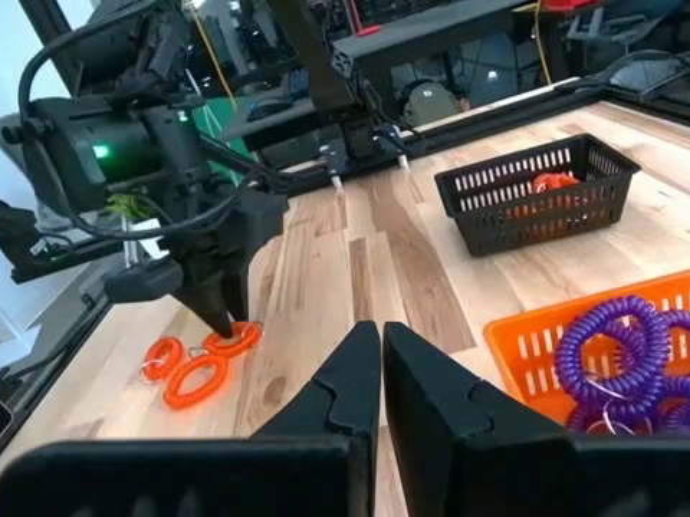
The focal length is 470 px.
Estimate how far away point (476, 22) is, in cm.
107.4
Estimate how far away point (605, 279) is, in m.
0.350
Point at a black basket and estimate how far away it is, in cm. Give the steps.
Position in the image: (508, 217)
Edges: (455, 218), (639, 168)
Size in pixels = √((639 - 455)² + (218 - 168)²) = 191 px
Actual size ≈ 14.9 cm
Depth = focal length × actual size / size in pixels = 470 × 14.9 / 191 = 36.7 cm
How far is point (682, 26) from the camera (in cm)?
296.0
